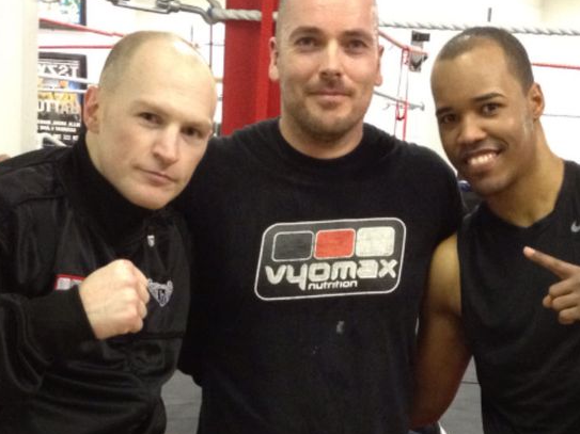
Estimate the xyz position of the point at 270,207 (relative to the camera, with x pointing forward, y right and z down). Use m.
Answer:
(1.29, -0.03, -0.01)

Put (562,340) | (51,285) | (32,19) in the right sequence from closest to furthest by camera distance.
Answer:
(51,285), (562,340), (32,19)

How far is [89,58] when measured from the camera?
679 cm

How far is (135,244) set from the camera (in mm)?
1143

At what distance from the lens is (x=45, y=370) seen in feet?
3.26

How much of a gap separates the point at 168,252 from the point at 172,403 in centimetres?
133

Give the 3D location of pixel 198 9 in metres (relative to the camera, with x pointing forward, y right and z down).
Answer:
(1.75, -0.19, -0.42)

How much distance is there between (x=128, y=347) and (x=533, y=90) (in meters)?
0.75

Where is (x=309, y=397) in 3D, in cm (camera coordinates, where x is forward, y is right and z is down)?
(127, 3, 27)

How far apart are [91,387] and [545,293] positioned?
26.4 inches

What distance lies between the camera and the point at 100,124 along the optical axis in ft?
3.65

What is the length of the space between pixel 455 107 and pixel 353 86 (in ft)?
0.60

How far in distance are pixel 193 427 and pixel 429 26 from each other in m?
1.17

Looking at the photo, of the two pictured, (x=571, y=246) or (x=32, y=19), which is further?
(x=32, y=19)

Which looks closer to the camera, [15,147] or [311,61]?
[311,61]

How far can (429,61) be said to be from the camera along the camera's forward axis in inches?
284

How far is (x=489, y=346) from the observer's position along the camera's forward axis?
131 cm

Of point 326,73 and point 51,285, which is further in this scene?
point 326,73

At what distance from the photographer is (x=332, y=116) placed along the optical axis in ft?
4.17

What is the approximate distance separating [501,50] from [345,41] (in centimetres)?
25

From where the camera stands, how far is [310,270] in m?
1.28

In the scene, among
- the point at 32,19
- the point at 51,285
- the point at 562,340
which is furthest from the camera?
the point at 32,19

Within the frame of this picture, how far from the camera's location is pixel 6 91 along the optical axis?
1659 mm
